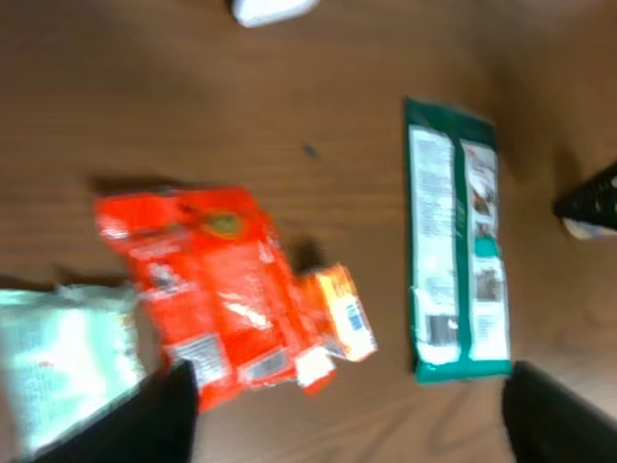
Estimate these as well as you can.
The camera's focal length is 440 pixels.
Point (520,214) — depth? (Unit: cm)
53.3 cm, roughly.
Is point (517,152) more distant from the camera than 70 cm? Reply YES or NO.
NO
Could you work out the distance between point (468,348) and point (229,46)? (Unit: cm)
Straight line: 37.0 cm.
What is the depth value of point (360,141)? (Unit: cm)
That's 43.8 cm.
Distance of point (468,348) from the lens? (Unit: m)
0.440 m or so.
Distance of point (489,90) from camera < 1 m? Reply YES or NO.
YES
